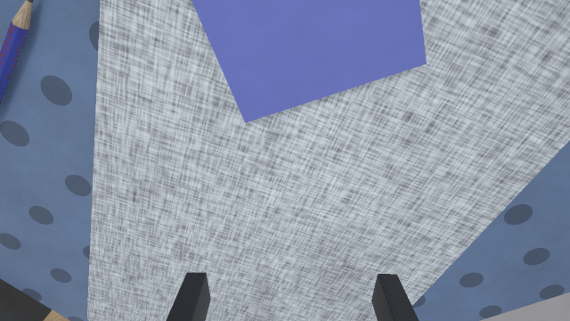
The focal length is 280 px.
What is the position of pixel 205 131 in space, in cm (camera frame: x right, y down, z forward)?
(-5.2, -1.9, 18.2)

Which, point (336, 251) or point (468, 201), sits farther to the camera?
point (336, 251)

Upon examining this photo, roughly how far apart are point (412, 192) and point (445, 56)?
0.090m

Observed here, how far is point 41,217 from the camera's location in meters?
0.227

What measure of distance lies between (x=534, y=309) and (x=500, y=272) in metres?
0.267

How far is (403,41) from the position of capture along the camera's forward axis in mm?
147

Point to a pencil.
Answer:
(13, 44)

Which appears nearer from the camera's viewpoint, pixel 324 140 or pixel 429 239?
pixel 324 140

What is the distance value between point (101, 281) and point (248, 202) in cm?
16.9

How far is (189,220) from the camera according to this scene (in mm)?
218

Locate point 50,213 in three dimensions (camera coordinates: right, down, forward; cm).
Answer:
(-18.8, 4.2, 22.4)

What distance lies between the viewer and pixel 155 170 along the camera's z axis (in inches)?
7.78

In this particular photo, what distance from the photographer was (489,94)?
0.163 metres

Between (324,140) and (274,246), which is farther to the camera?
(274,246)

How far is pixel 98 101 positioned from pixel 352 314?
0.888ft

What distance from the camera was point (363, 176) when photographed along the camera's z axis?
192 millimetres

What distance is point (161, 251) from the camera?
0.235 meters

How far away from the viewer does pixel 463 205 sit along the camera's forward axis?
0.200 m
